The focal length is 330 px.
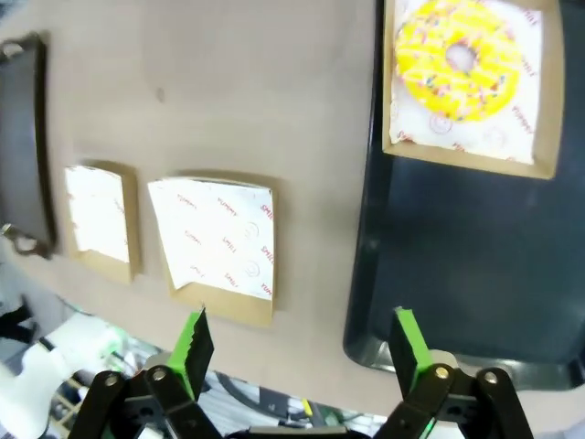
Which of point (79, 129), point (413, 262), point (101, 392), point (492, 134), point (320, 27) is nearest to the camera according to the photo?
point (101, 392)

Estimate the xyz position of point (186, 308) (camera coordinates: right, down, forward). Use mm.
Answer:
(-137, 105, 402)

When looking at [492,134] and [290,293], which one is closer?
[492,134]

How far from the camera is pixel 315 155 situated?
11.21 inches

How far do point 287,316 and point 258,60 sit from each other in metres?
0.26

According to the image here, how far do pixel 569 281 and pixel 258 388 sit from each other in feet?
1.93

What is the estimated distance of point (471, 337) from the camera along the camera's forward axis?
0.28 metres

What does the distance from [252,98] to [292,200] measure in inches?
4.03

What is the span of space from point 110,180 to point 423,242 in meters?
0.35

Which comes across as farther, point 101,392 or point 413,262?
point 413,262

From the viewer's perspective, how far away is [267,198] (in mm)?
305

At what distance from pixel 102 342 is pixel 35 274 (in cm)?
23.7

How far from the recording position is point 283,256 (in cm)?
32.9

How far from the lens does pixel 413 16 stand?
188 millimetres

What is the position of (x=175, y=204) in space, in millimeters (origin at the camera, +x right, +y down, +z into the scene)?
(-119, -23, 321)

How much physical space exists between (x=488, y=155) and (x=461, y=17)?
10.6cm

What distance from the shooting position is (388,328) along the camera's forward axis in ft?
1.01

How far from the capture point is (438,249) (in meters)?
0.27

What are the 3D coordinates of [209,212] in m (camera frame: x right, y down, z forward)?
(-0.086, -0.014, 0.331)

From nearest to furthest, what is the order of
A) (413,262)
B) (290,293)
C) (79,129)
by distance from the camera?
(413,262)
(290,293)
(79,129)

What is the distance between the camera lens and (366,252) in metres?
0.27

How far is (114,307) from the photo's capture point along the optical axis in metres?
0.46
